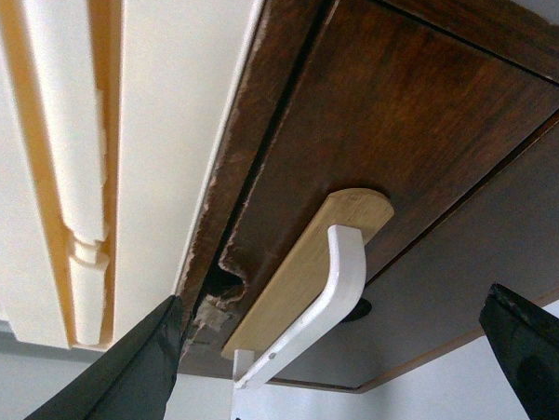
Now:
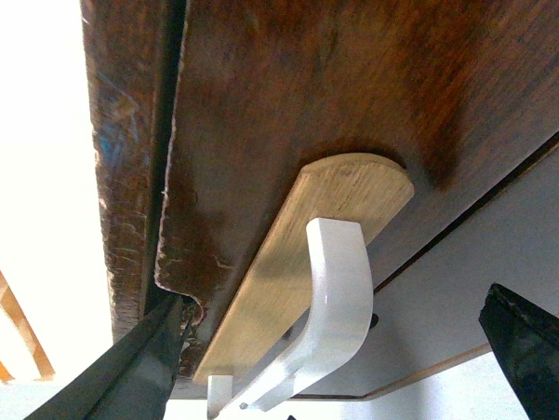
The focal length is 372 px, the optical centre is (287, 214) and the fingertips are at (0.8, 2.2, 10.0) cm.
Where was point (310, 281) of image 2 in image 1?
[327, 264]
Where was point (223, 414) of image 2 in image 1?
[246, 376]
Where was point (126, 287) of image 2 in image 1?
[198, 265]
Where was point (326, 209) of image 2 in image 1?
[341, 219]
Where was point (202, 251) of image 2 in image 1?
[257, 242]
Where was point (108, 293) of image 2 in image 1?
[183, 270]
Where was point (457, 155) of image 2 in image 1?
[419, 193]
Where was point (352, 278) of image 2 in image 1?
[354, 261]
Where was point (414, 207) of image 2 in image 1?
[394, 223]
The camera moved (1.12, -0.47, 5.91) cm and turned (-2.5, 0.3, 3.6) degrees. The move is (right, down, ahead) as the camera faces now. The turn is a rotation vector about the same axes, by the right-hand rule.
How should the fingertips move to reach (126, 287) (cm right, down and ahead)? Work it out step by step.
Match in image 1: (198, 265)
Lens distortion: small
With the camera's turn undone = (198, 265) rotated by (2.5, -0.3, -3.6) degrees = (199, 254)
Disparity in x = 199 - 126 = 73 px
Pixels from centre = 199 - 287 = -88 px
Depth = (focal length × move right - pixels from centre × move ahead) / disparity = (372 × 1.12 - (-88) × 5.91) / 73 = (416.64 - (-520.08)) / 73 = 936.72 / 73 = 12.8 cm
Right of the camera = (x - centre x) × depth / focal length = (126 - 287) × 12.8 / 372 = -5.5 cm
Down from the camera = (y - centre y) × depth / focal length = (287 - 214) × 12.8 / 372 = 2.5 cm
Offset = (right, down, depth) - fingertips = (-5.5, 2.5, 12.8) - (0.8, 2.2, 10.0) = (-6.3, 0.3, 2.8) cm
Would the fingertips close on that exact spot? no
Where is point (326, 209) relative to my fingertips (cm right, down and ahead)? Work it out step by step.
Match in image 1: (341, 219)
Lens distortion: small
With the camera's turn undone = (341, 219) rotated by (2.5, -0.3, -3.6) degrees = (339, 199)
Disparity in x = 339 - 326 = 13 px
Pixels from centre = 339 - 287 = 52 px
Depth = (focal length × move right - pixels from centre × move ahead) / disparity = (372 × 1.12 - 52 × 5.91) / 13 = (416.64 - 307.32) / 13 = 109.32 / 13 = 8.4 cm
Right of the camera = (x - centre x) × depth / focal length = (326 - 287) × 8.4 / 372 = 0.9 cm
Down from the camera = (y - centre y) × depth / focal length = (209 - 214) × 8.4 / 372 = -0.1 cm
Offset = (right, down, depth) - fingertips = (0.9, -0.1, 8.4) - (0.8, 2.2, 10.0) = (0.1, -2.3, -1.6) cm
Would the fingertips close on that exact spot? no
